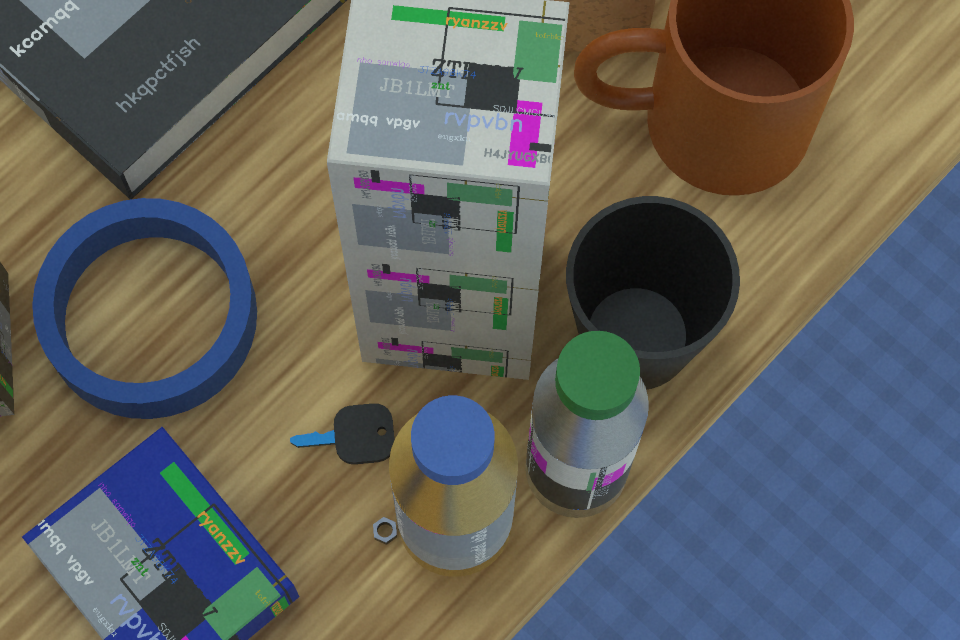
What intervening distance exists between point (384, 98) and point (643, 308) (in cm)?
23.7

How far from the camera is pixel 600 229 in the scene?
2.477ft

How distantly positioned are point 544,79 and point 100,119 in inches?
10.88

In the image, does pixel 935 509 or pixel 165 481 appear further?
pixel 935 509

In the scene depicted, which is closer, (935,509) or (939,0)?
(939,0)

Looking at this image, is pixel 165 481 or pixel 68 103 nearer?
pixel 165 481

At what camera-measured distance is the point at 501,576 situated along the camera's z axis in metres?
0.778

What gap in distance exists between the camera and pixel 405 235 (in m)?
0.658

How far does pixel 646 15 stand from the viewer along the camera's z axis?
82.4 centimetres

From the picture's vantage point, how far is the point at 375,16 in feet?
2.037

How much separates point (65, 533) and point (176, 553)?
0.153 feet

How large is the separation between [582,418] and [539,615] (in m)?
0.837

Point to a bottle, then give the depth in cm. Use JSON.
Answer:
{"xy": [454, 486], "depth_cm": 66.9}

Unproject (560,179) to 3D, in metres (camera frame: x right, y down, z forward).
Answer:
(0.037, -0.064, 0.837)

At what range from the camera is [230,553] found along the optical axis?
2.467 feet

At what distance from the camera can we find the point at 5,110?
0.847 meters

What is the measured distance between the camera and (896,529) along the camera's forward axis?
1.510 m

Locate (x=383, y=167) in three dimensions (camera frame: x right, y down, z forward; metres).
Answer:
(-0.032, -0.050, 0.603)
